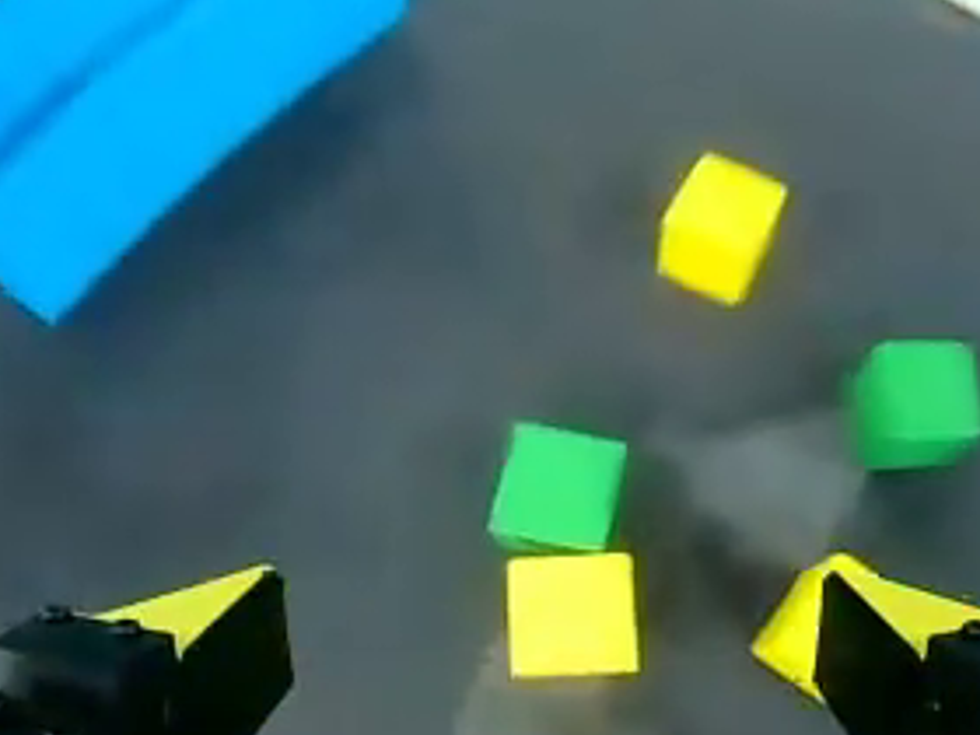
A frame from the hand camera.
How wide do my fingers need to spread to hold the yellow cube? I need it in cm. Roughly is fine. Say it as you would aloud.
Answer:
Three centimetres.
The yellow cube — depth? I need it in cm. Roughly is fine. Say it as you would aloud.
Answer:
Seventeen centimetres.
